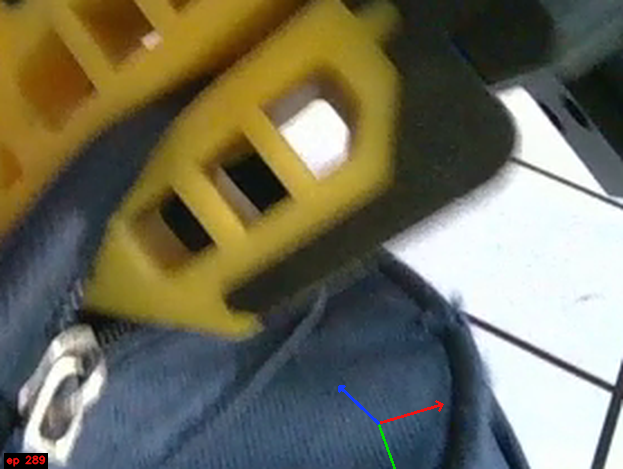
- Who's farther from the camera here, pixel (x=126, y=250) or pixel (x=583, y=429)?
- pixel (x=583, y=429)
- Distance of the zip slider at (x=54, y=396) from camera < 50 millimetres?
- no
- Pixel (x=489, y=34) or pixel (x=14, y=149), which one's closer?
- pixel (x=489, y=34)
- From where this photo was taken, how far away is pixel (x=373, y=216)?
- roughly 98 millimetres
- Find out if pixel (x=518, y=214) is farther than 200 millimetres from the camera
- yes
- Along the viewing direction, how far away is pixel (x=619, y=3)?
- roughly 88 millimetres
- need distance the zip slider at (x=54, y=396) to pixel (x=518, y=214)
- roughly 320 millimetres
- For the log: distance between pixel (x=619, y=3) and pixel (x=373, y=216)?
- roughly 31 millimetres
